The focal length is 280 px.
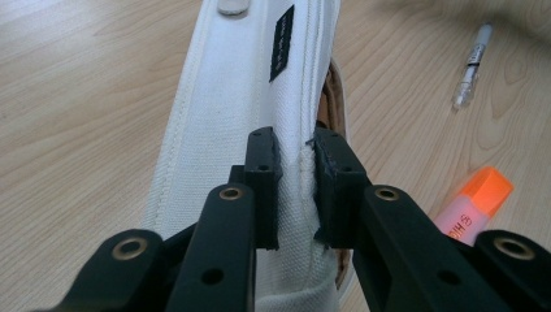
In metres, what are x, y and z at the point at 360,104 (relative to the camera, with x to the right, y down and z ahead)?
(0.069, -0.042, 0.230)

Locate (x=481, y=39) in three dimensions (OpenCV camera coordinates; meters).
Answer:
(0.210, -0.119, 0.286)

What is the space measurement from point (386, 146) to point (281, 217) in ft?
0.48

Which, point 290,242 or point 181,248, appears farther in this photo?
point 290,242

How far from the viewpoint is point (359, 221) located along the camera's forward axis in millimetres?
82

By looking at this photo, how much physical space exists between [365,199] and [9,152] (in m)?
0.20

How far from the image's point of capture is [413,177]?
0.21m

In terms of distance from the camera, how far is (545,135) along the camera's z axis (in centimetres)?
24.9

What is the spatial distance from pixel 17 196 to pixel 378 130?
23.8cm

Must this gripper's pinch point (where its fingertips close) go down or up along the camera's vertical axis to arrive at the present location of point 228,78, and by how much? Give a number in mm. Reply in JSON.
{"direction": "up", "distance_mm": 56}

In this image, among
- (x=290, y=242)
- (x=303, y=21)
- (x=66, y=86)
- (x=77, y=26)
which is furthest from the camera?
(x=77, y=26)

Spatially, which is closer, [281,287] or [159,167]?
[281,287]

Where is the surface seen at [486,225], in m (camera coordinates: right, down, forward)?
(0.150, 0.049, 0.199)

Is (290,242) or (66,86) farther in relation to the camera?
(66,86)

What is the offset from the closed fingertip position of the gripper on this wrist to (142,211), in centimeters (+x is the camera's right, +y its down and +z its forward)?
(-8.8, 3.0, 5.2)

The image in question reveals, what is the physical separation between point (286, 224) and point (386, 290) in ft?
0.12

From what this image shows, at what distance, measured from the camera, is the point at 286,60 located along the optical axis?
0.13 metres

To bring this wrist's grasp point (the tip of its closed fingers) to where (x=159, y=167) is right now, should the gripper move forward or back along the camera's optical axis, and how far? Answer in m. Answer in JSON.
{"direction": "forward", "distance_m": 0.058}

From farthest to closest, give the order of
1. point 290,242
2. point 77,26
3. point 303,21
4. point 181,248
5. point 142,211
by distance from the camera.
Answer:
point 77,26 > point 142,211 > point 303,21 > point 290,242 > point 181,248

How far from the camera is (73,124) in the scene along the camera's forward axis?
18.1 centimetres

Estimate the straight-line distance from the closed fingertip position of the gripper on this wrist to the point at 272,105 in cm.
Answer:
3.1

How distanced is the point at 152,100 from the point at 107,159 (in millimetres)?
51

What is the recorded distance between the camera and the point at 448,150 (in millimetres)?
224

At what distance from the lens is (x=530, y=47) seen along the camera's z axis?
309 mm

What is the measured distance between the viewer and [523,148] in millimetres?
238

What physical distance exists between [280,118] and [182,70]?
0.12 m

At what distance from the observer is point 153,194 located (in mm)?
161
